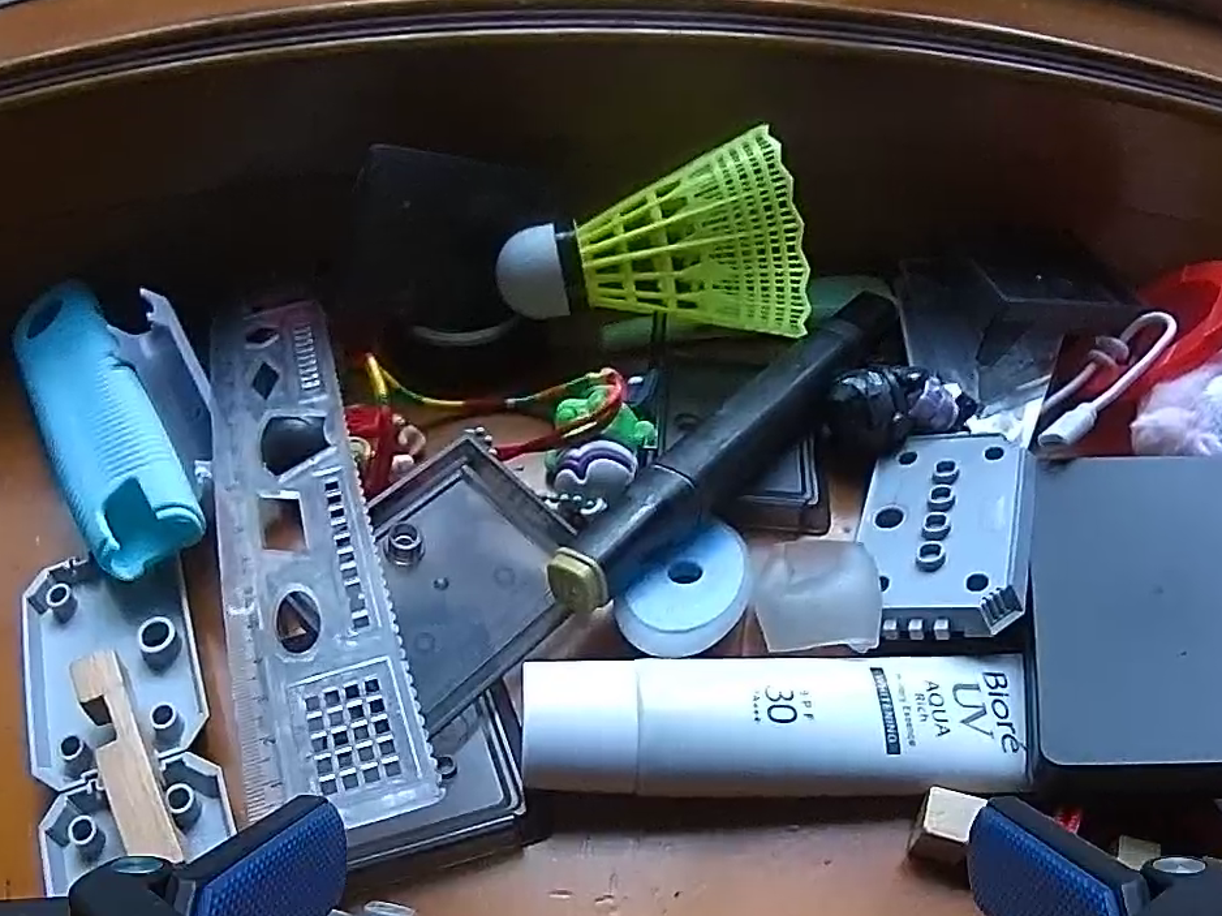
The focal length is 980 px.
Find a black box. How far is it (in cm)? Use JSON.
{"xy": [1160, 633], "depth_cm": 20.2}
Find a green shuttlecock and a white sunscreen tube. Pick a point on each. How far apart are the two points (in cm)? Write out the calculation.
Green shuttlecock: pixel (691, 243), depth ≈ 25.0 cm
White sunscreen tube: pixel (769, 725), depth ≈ 19.4 cm
Offset across the image ≈ 11.9 cm
Depth offset = 25.0 − 19.4 = 5.6 cm
Straight-line distance = √(offset across the image² + depth offset²) = √(11.9² + 5.6²) = 13.2 cm
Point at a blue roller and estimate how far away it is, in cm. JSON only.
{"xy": [106, 431], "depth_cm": 22.5}
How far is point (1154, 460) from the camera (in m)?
0.237
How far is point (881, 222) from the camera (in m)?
0.303
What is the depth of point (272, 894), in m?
0.112
